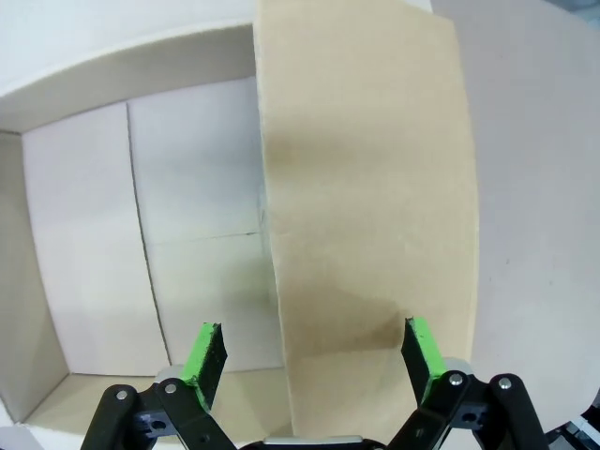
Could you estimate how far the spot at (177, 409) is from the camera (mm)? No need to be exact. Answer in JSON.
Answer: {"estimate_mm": 92}
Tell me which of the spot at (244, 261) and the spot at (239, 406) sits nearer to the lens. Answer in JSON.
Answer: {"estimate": "spot at (239, 406)"}
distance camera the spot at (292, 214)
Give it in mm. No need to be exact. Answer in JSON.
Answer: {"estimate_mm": 122}
